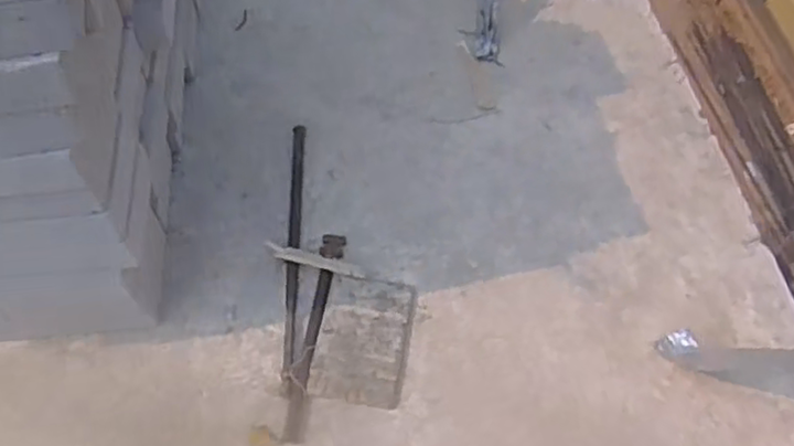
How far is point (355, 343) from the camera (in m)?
1.350
